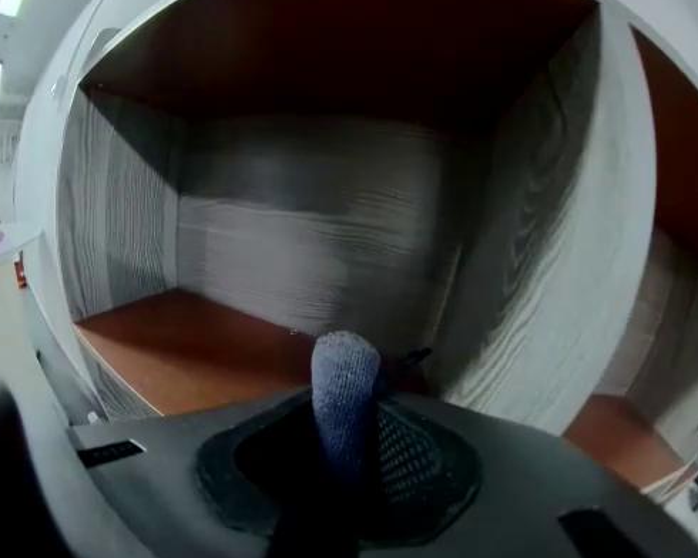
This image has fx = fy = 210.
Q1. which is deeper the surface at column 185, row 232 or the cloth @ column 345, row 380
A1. The surface at column 185, row 232.

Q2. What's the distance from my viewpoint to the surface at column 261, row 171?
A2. Roughly 7.0 inches.

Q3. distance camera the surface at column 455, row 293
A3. Roughly 5.9 inches.

